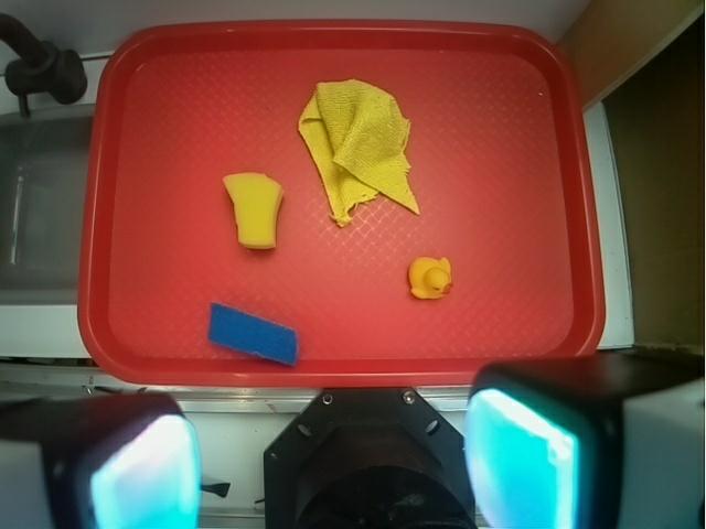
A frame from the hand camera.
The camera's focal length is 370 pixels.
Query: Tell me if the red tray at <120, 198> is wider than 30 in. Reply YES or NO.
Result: NO
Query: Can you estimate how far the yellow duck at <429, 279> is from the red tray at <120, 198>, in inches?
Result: roughly 10.1 in
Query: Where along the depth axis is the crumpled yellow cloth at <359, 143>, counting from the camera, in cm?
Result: roughly 26.9 cm
